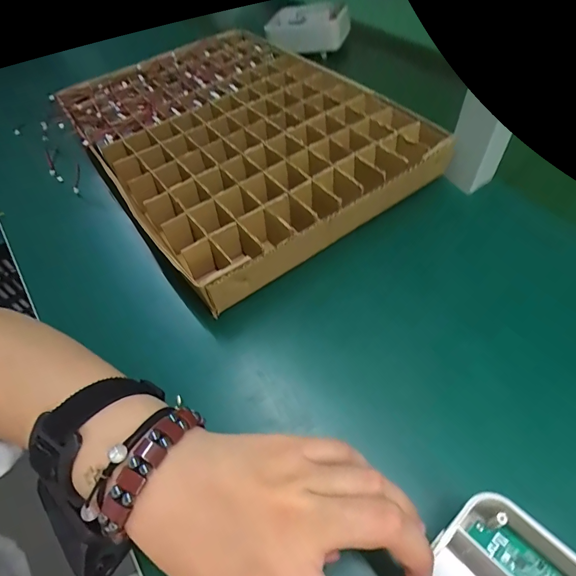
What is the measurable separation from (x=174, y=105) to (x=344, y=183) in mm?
220

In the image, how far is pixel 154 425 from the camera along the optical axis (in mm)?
188

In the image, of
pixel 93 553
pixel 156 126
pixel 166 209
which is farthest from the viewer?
pixel 156 126

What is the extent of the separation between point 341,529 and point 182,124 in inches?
16.46

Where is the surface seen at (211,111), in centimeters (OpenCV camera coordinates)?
(-8.8, -20.3, 43.5)

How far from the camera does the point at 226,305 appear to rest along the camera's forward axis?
12.43 inches

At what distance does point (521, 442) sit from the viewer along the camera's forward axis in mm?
428

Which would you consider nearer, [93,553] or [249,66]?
[93,553]

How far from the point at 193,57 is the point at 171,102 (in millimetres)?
111

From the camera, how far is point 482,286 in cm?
42.9

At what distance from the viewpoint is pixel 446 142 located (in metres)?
0.35

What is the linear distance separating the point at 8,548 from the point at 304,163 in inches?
15.14

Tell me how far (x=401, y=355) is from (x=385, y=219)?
0.549 ft

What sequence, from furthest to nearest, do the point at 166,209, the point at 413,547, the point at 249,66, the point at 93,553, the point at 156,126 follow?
the point at 249,66 > the point at 156,126 > the point at 166,209 > the point at 93,553 > the point at 413,547

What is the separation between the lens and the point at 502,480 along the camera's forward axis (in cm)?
42.3

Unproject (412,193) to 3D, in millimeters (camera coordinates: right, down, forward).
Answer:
(124, -94, 373)

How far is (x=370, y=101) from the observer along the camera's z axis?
42.1cm

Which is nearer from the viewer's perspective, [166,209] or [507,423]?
[166,209]

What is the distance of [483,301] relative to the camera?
43.4 centimetres

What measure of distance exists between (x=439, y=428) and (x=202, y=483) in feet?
1.16

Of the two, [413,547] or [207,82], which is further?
[207,82]

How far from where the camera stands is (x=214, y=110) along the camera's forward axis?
0.43 meters

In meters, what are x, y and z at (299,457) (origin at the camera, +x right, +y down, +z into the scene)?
(0.006, 0.084, 0.189)
